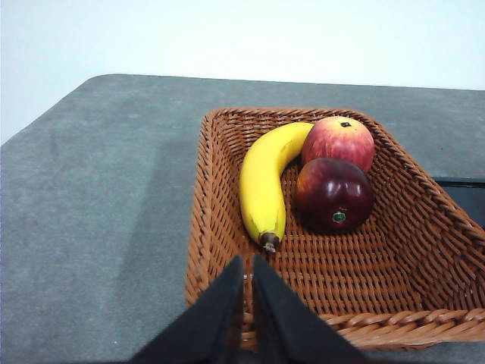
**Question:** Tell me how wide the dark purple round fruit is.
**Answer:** 6.2 cm

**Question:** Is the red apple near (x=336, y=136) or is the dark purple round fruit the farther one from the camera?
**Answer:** the red apple

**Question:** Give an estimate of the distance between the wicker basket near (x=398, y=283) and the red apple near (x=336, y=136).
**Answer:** 13.7 cm

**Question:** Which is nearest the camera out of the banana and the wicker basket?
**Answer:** the wicker basket

